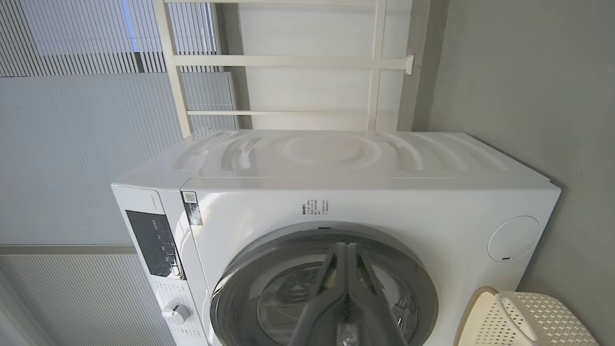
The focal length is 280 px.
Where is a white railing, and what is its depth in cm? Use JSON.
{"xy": [375, 63], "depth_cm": 102.5}
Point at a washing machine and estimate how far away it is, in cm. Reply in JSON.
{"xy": [243, 201], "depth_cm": 45.6}
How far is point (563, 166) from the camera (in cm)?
50.9
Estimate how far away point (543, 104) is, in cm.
55.3
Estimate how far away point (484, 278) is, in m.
0.570
